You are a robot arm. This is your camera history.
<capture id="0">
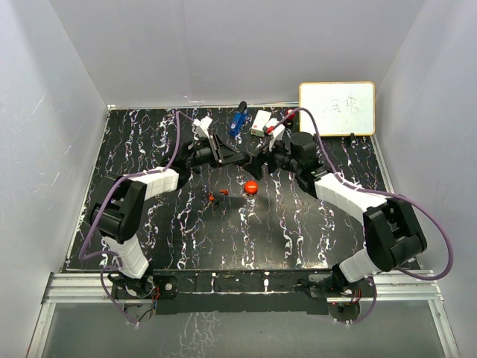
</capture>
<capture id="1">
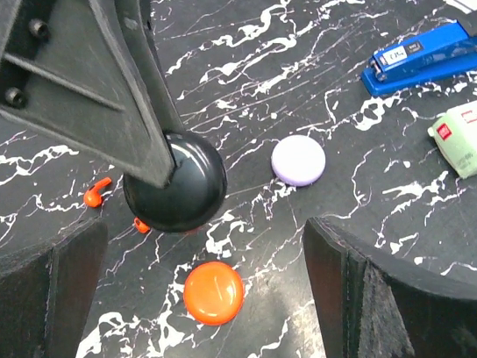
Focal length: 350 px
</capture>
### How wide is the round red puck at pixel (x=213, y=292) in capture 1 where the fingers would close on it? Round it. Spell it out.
Five centimetres.

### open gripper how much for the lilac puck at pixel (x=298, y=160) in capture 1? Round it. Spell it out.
Five centimetres.

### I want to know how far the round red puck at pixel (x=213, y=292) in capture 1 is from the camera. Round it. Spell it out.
Twenty-seven centimetres.

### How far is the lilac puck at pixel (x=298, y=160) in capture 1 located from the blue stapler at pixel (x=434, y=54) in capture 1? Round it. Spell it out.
Seventeen centimetres.

